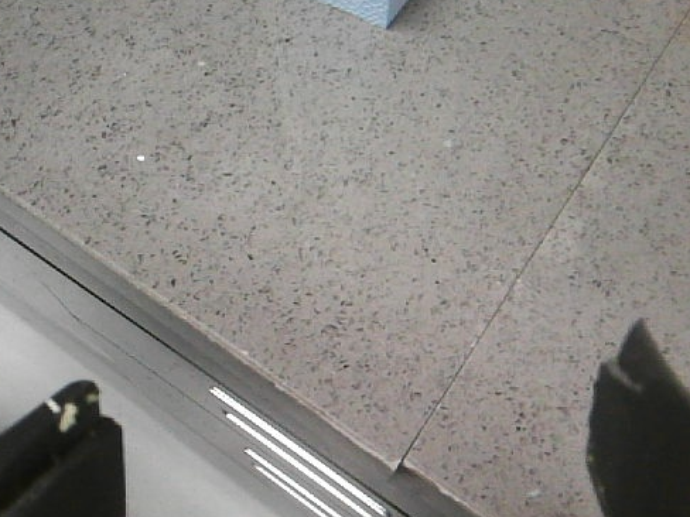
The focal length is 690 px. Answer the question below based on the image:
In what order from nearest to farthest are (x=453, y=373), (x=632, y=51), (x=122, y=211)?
(x=453, y=373) < (x=122, y=211) < (x=632, y=51)

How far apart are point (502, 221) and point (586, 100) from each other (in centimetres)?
8.5

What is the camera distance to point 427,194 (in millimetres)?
325

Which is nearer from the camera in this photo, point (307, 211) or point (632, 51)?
point (307, 211)

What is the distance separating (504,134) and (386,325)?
4.57 inches

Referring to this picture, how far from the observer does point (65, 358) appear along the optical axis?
1.145 metres

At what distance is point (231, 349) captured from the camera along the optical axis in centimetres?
29.2

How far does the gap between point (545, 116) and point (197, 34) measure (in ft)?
0.607

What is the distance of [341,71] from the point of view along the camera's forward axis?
0.356 m

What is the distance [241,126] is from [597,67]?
0.186 meters

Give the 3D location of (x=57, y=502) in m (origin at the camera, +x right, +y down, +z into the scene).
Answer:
(-0.039, 0.033, 0.095)

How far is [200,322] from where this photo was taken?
296 millimetres

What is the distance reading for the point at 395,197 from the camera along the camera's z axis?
324 mm

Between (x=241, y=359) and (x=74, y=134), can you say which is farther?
(x=74, y=134)

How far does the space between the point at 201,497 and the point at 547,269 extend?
88.9 centimetres

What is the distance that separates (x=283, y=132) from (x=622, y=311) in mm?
175

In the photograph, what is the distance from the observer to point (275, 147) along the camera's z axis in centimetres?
33.5

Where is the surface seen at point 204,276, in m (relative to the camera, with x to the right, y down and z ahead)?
(-0.062, 0.008, 0.304)

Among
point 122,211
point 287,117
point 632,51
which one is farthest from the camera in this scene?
point 632,51

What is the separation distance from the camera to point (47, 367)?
113.8cm

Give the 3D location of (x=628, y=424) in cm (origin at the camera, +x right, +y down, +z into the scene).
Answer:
(4.1, 2.4, 10.2)

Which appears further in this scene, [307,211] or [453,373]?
[307,211]

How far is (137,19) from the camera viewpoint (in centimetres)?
36.9
